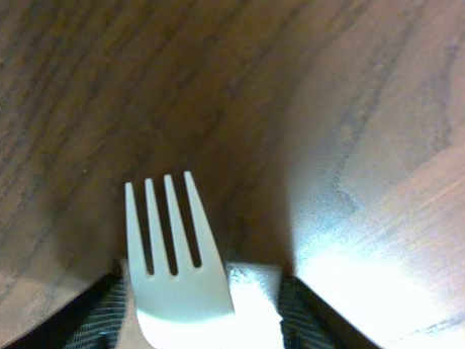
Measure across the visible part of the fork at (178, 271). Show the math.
True size: about 2.3 cm
Edges: (131, 281), (221, 263)
Size in the image = sqrt((221 - 131)^2 + (281 - 263)^2) = 92 px
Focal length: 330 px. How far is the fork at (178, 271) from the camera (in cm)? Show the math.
Distance from the camera = focal length * true size / size in the image = 330 * 2.3 / 92 = 8.2 cm
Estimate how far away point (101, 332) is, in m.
0.08
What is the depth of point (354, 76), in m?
0.07
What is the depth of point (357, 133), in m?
0.08
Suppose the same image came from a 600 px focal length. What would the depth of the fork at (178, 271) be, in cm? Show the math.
Distance from the camera = focal length * true size / size in the image = 600 * 2.3 / 92 = 15.0 cm
